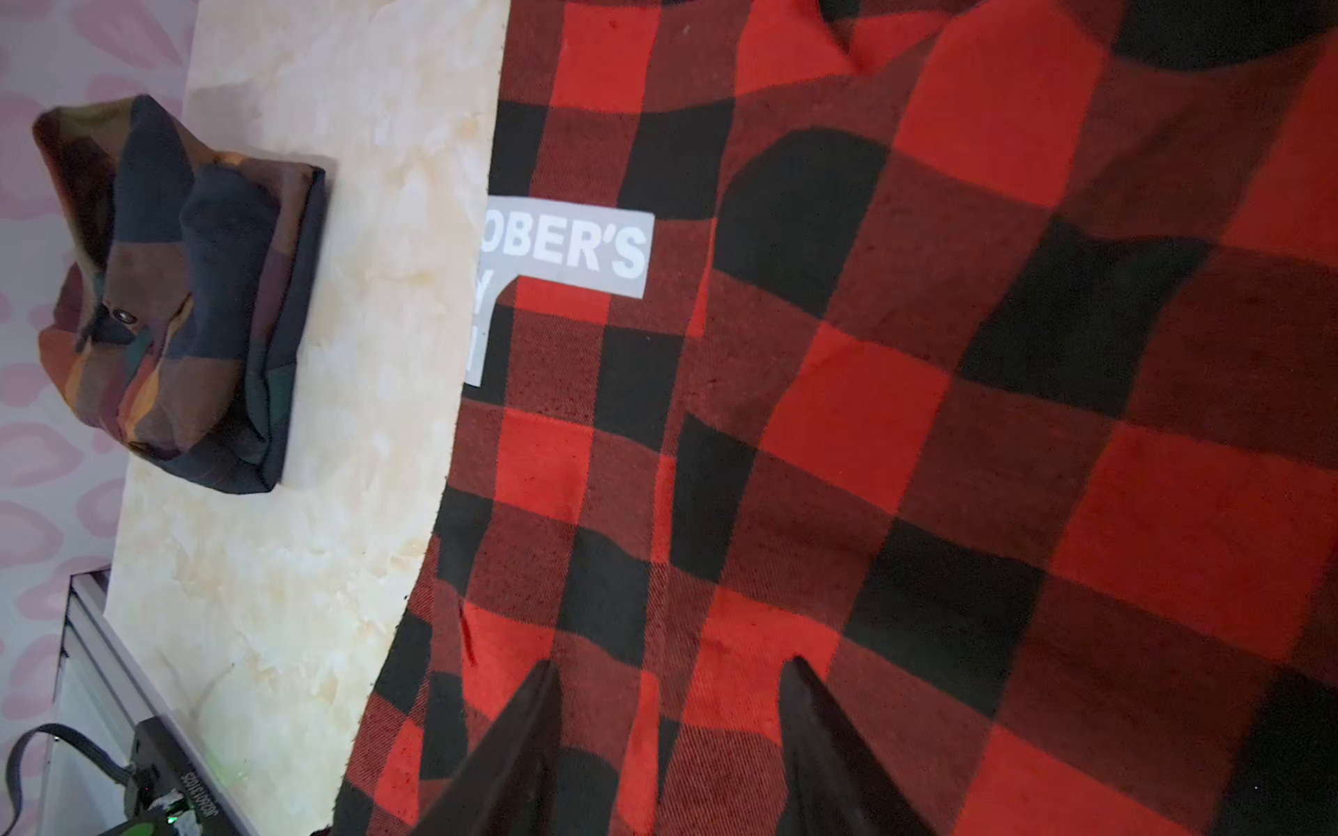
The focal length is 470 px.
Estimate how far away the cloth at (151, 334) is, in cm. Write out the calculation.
Actual size ≈ 19.2 cm
Edges: (133, 451), (185, 129)
Size in pixels = sqrt((185 - 133)^2 + (451 - 129)^2) = 326 px
Distance = focal length * actual size / size in pixels = 470 * 19.2 / 326 = 27.7 cm
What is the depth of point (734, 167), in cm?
14.8
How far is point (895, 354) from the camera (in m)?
0.120
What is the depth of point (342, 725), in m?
0.255
